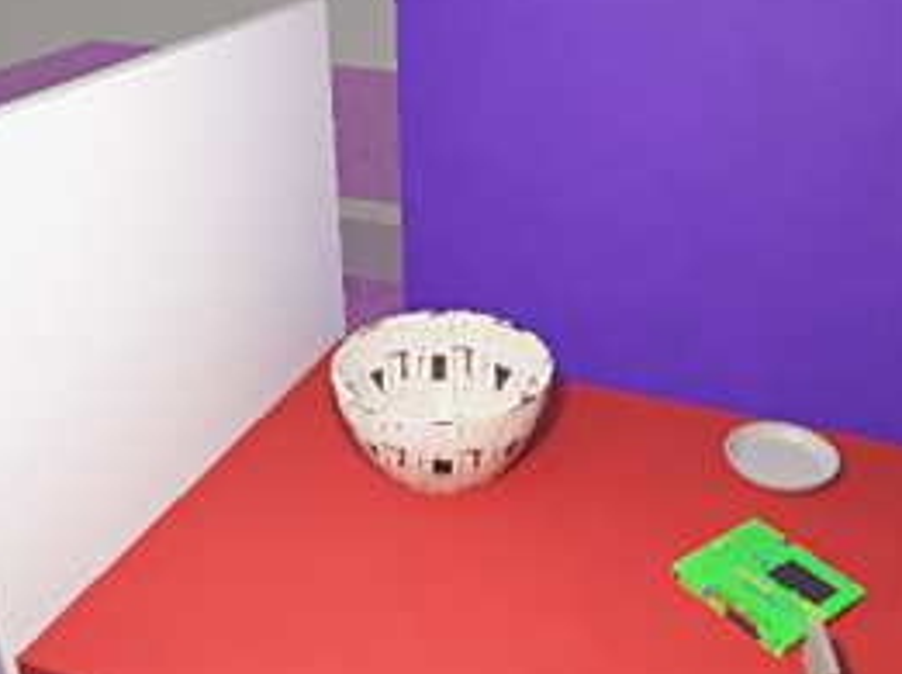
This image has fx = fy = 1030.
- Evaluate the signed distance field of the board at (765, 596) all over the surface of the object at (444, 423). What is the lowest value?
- 18 cm
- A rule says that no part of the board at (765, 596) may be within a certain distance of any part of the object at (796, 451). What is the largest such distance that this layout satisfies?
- 5 cm
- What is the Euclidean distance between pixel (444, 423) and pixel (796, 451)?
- 40 cm
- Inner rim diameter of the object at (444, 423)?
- 21 cm
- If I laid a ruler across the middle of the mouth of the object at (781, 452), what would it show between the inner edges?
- 10 cm
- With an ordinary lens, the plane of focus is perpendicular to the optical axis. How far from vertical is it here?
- 29°
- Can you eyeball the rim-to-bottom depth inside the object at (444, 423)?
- 11 cm
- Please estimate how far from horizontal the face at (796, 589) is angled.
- 1°
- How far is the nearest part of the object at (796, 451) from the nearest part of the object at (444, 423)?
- 20 cm
